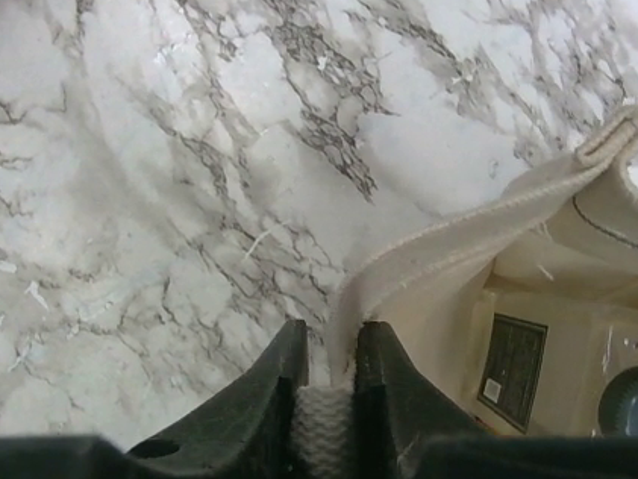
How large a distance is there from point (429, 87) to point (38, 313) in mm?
278

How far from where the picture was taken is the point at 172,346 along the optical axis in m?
0.37

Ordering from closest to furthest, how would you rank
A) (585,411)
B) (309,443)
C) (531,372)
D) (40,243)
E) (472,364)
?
(309,443), (585,411), (531,372), (472,364), (40,243)

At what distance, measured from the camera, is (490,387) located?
308mm

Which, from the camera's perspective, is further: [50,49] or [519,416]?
[50,49]

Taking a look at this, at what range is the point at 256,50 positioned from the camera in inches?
14.89

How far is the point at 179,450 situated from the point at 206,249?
30.6cm

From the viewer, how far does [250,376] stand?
0.345 feet

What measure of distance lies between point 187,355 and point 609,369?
246 millimetres

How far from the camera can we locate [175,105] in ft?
1.23

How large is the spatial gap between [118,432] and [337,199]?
195 millimetres

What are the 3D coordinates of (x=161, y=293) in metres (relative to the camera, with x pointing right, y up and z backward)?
(-0.096, -0.033, -0.371)

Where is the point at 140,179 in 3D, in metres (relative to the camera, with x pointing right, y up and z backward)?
(-0.108, 0.036, -0.373)

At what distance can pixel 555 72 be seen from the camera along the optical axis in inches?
15.16

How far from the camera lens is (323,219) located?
1.234 feet

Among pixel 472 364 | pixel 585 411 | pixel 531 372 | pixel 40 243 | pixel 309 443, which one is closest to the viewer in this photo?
pixel 309 443

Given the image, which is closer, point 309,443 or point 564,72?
point 309,443

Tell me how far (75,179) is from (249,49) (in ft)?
0.43

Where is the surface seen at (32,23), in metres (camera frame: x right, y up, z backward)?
(-0.172, 0.130, -0.374)

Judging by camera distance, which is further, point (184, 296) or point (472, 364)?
point (184, 296)

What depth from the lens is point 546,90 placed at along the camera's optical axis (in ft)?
1.26

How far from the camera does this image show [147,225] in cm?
37.2

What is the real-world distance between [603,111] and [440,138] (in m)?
0.11
